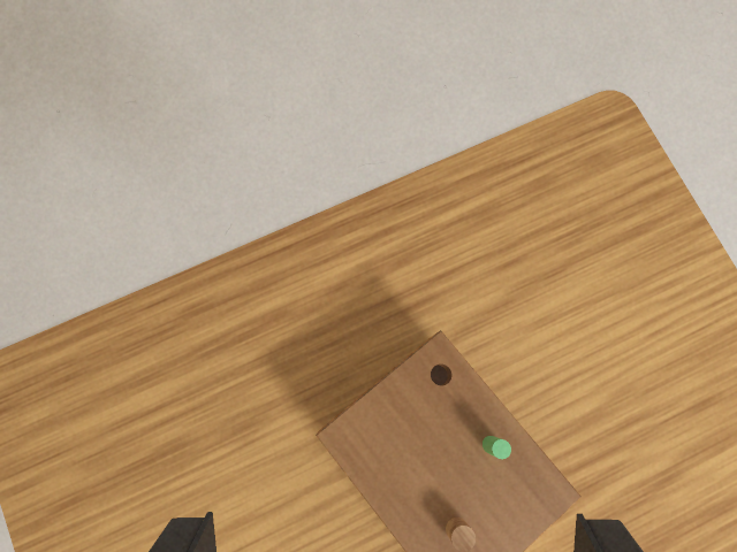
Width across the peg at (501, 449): 0.7 centimetres
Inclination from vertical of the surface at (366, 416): 90 degrees
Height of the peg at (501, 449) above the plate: 1.6 centimetres
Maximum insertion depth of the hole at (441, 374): 1.0 centimetres
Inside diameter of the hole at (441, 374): 0.8 centimetres
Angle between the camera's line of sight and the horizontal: 78 degrees
